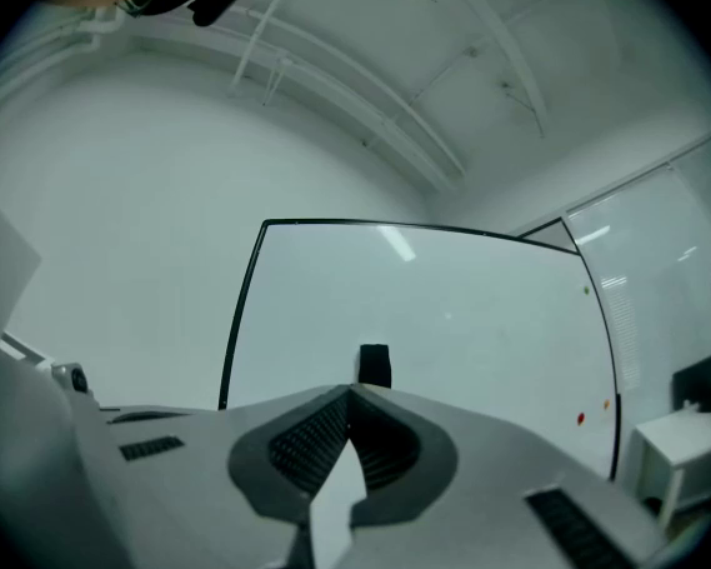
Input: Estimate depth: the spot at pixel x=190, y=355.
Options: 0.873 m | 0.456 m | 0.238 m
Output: 0.456 m
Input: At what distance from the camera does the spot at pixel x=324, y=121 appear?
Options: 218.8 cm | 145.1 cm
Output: 145.1 cm
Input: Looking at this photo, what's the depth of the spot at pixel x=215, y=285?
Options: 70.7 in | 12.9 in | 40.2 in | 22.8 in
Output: 22.8 in
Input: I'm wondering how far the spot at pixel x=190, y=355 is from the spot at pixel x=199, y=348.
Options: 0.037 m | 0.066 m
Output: 0.037 m
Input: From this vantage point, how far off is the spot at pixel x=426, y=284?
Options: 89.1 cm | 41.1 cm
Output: 41.1 cm
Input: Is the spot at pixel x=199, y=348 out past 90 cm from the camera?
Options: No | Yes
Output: No
